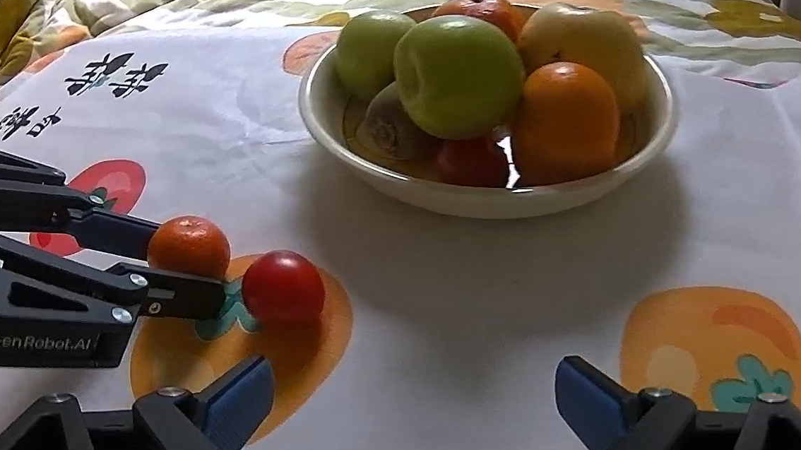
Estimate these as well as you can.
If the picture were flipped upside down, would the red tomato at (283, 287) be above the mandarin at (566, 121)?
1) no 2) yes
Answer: 2
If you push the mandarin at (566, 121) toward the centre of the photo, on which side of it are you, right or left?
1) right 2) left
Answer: 1
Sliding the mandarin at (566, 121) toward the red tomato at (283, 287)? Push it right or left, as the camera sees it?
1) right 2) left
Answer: 2
